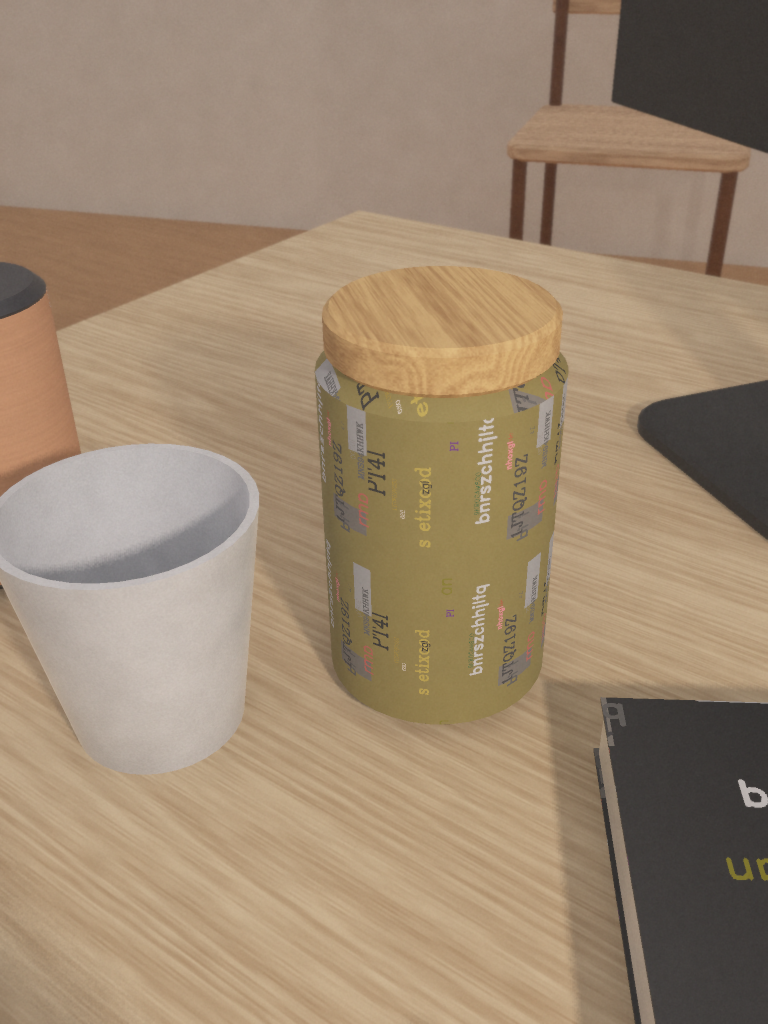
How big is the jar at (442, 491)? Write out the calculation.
True span ≈ 15.2 cm
Endpoints: (442, 266), (442, 723)
Span in the image = 723 − 266 = 457 px
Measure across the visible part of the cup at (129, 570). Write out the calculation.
True span ≈ 11.0 cm
Endpoints: (129, 445), (129, 773)
Span in the image = 773 − 445 = 328 px
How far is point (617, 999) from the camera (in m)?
0.26
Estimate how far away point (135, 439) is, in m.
0.53
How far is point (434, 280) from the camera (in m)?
0.32
